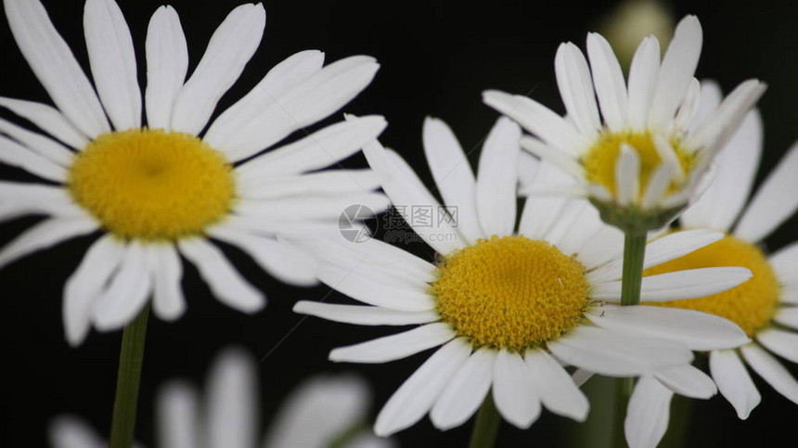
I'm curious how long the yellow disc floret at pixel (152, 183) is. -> It's 1.5 cm long.
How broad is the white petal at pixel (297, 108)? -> Around 0.4 cm, I'd say.
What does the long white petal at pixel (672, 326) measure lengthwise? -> 1.4 cm.
